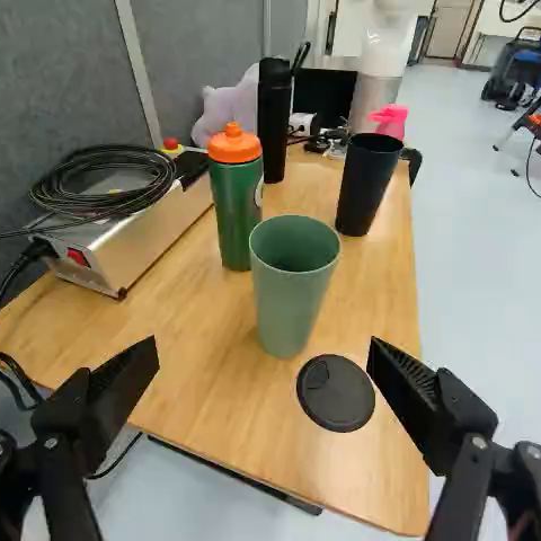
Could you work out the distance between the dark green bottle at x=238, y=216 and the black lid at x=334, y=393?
0.260 m

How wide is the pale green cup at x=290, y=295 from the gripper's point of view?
0.069 m

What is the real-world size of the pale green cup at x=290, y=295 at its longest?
0.172 m

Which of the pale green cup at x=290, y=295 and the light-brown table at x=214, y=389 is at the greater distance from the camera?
The light-brown table

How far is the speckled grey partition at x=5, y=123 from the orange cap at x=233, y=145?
0.342 m

